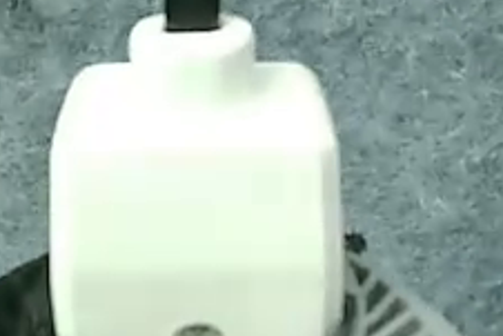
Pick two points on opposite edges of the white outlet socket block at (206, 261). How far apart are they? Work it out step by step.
Physical size ≈ 3.2 cm
Edges: (50, 261), (343, 261)
Size in pixels = 343 - 50 = 293 px
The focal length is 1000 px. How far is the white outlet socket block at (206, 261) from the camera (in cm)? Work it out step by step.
Depth = focal length × physical size / size in pixels = 1000 × 3.2 / 293 = 10.9 cm
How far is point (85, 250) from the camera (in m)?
0.11
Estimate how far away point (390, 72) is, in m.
0.21
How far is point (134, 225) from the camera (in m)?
0.11
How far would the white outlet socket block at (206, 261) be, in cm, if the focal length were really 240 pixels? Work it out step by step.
Depth = focal length × physical size / size in pixels = 240 × 3.2 / 293 = 2.6 cm
